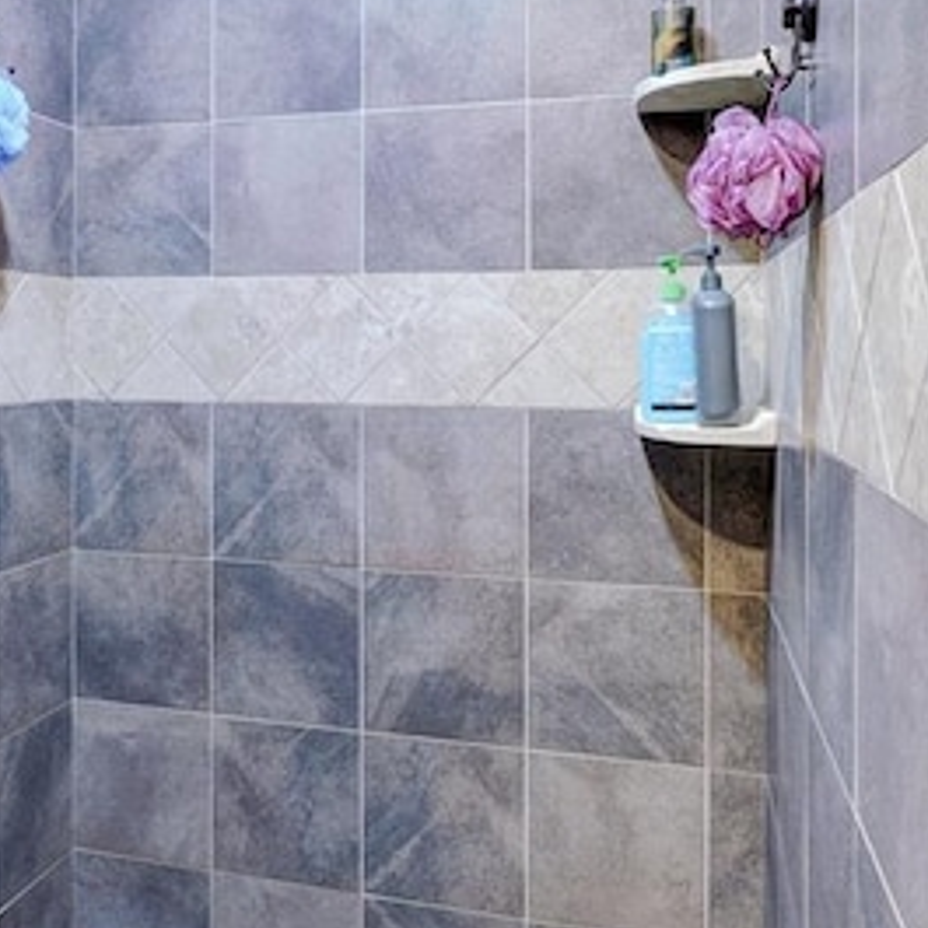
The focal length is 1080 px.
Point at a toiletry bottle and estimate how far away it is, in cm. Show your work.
Location: (716, 344)
Edges: (709, 243), (719, 421)
Size in the image = √((719 − 709)² + (421 − 243)²) = 178 px
True size ≈ 22.3 cm
Depth = focal length × true size / size in the image = 1080 × 22.3 / 178 = 135.3 cm
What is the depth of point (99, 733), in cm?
171.6
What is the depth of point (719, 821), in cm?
145.4
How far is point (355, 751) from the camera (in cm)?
159.7
